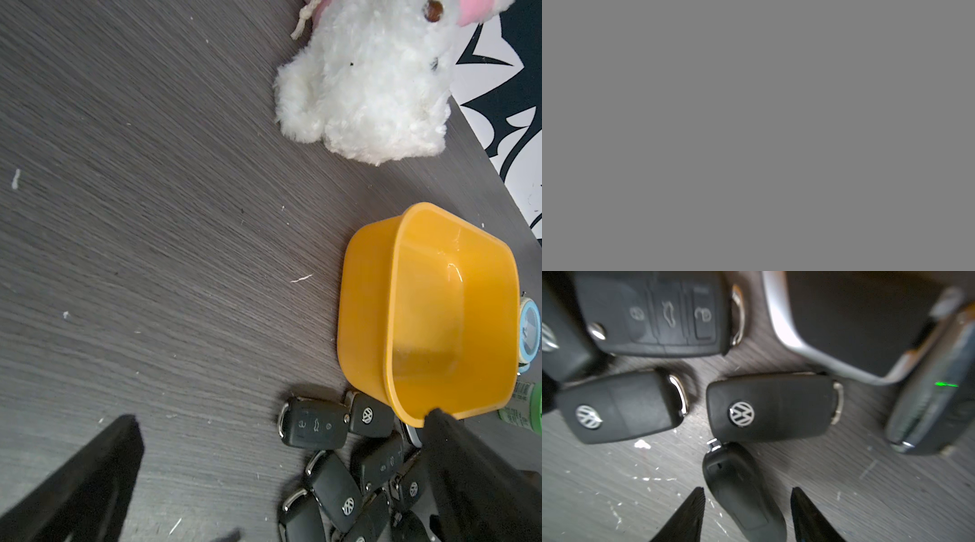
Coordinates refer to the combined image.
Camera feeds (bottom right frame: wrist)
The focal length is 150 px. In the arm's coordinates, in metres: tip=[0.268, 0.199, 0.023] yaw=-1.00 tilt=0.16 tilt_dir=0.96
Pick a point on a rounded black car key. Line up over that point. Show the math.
Rounded black car key: at (741, 496)
Spot straight below the gripper: (753, 493)
Offset right in the image: about -0.007 m
Offset up in the image: about 0.004 m
Image right, in the arm's axes = (cos(yaw), sin(yaw)) = (cos(-1.00), sin(-1.00)) = (0.540, -0.841)
Image up, in the arm's axes = (-sin(yaw), cos(yaw)) = (0.841, 0.540)
Move = offset right * image right + offset up * image up = -0.007 * (0.540, -0.841) + 0.004 * (0.841, 0.540) = (0.000, 0.008) m
Target = tip + move = (0.268, 0.199) + (0.000, 0.008) = (0.268, 0.207) m
Length of the move = sqrt(0.000^2 + 0.008^2) = 0.008 m
Lined up to begin with (within 0.02 m)? 0.008 < 0.02, so yes
